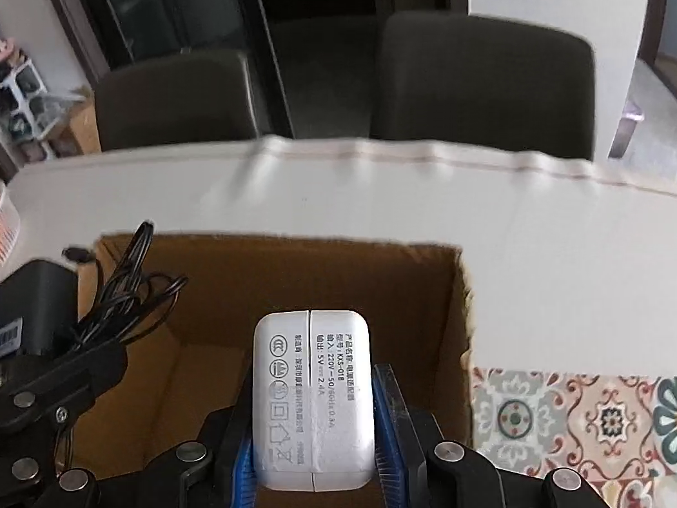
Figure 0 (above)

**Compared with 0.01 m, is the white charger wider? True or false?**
True.

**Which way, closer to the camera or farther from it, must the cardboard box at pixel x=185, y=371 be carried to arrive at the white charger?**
Closer.

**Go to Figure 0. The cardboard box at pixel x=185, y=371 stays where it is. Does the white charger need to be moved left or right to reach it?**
Left.

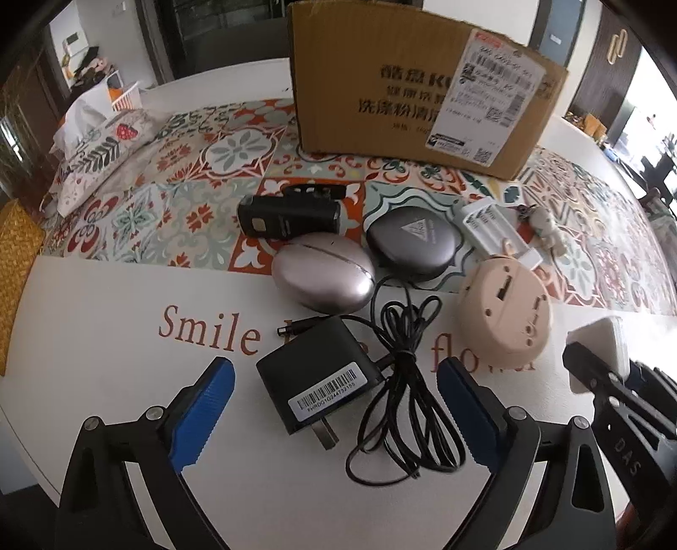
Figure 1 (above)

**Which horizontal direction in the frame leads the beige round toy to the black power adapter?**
Left.

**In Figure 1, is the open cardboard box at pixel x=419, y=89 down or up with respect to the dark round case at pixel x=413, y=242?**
Up.

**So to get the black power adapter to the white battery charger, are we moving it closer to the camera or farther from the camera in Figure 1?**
Farther.

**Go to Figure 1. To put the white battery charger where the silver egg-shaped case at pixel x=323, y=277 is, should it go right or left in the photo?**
Left.

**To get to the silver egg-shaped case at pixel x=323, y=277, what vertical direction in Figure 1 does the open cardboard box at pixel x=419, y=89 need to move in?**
Down.

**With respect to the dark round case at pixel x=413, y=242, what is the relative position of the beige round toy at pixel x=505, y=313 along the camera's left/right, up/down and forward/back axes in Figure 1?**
0.051 m right; 0.044 m down; 0.028 m back.

